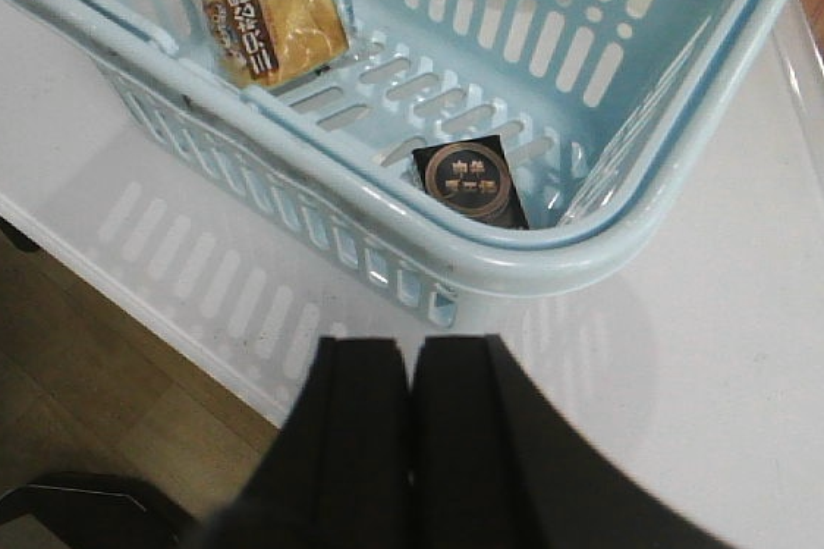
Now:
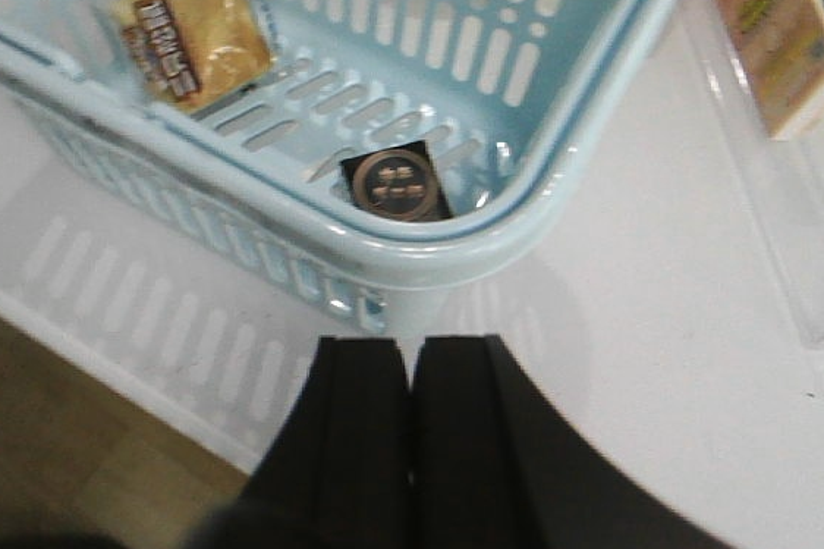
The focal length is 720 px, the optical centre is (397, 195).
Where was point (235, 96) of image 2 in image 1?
[309, 76]
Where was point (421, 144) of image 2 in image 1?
[495, 139]
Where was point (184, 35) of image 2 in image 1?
[264, 14]
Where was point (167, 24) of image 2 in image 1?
[249, 1]
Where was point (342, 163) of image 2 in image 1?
[414, 152]
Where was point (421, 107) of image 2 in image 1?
[494, 101]
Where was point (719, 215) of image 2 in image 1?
[793, 230]
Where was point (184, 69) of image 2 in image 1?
[262, 47]
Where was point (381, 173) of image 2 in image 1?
[454, 166]
